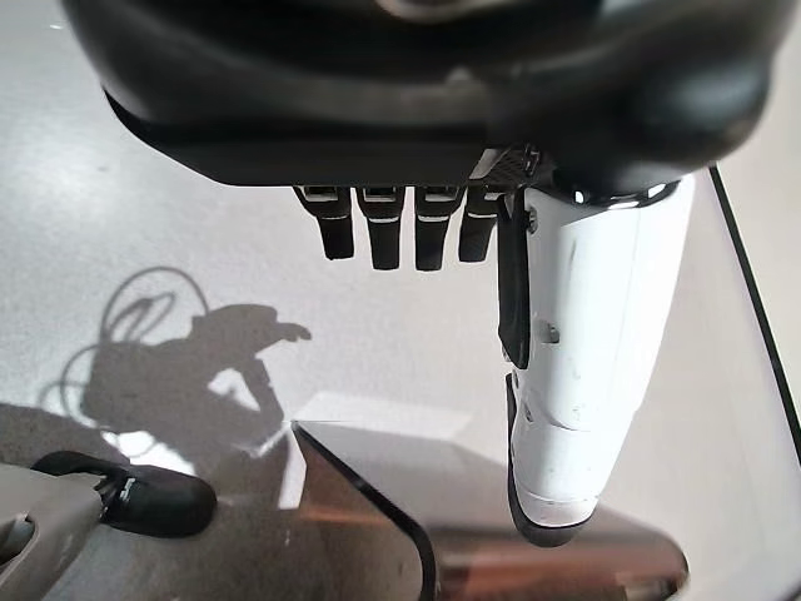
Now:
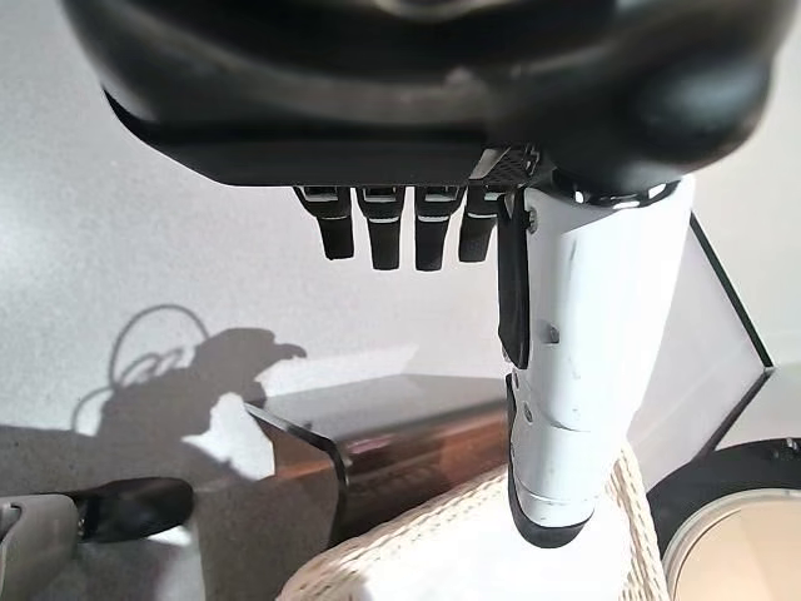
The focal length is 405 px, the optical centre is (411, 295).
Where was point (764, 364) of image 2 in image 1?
out of view
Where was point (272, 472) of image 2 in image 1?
[295, 505]
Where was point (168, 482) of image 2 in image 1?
[196, 482]
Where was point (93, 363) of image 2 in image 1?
[170, 336]
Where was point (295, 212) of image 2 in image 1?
hidden
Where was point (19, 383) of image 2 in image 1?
[99, 335]
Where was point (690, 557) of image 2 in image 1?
out of view
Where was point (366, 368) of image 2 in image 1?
[417, 424]
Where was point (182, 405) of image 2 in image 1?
[235, 404]
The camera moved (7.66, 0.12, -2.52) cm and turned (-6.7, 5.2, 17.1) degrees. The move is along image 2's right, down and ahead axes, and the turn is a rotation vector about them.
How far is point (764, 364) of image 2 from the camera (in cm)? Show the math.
Match in image 1: out of view, so can't triangulate
Depth ≈ 149.2 cm
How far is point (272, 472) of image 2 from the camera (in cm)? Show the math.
Match in image 1: (295, 505)
Lens distortion: small
With the camera's turn undone = (295, 505) rotated by (6.7, -5.2, -17.1) degrees = (321, 481)
Shift in x = 321 - 272 = 49 px
Pixels from centre = 321 - 411 = -90 px
Depth = (focal length * move right - pixels from centre * move ahead) / shift = (405 * 7.66 - (-90) * (-2.52)) / 49 = (3102.3 - 226.8) / 49 = 2875.5 / 49 = 58.7 cm
